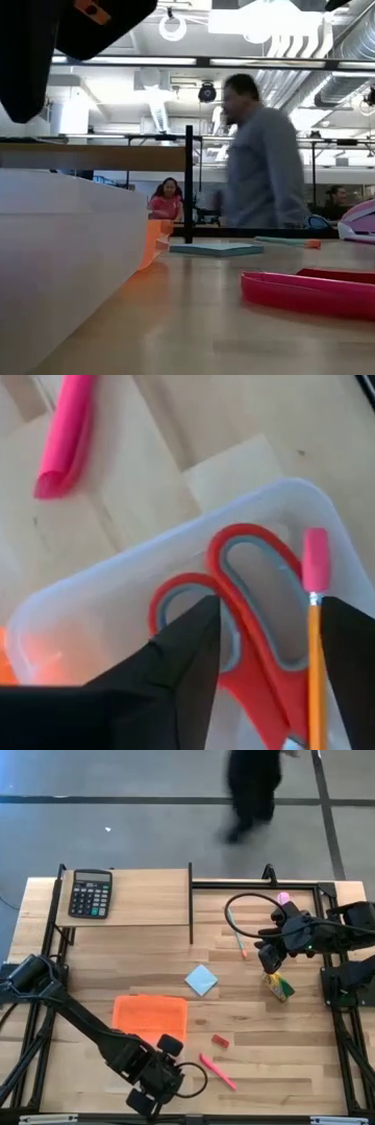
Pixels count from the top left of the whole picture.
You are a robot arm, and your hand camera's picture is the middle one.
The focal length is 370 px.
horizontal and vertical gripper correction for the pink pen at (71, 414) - Left by 8.6 centimeters and up by 5.6 centimeters
